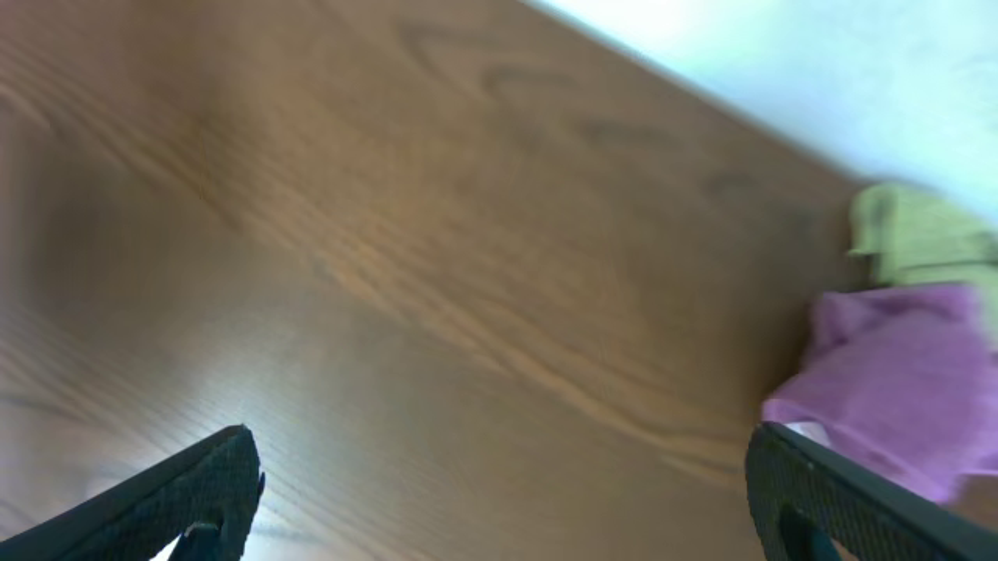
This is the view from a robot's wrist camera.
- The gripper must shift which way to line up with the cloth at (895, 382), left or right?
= right
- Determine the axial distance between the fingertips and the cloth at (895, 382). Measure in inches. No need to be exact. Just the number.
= 10
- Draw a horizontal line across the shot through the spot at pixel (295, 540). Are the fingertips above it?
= yes
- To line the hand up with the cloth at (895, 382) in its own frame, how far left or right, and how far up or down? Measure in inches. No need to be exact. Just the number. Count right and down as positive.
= (13, 7)
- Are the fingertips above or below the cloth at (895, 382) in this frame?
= below
